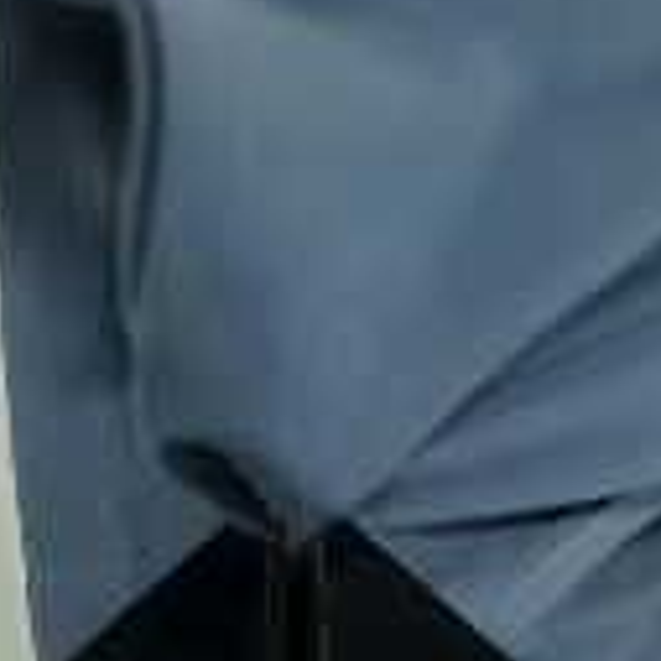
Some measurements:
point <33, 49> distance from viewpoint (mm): 193
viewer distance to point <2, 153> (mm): 195
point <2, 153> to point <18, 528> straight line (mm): 65
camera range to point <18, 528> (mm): 214
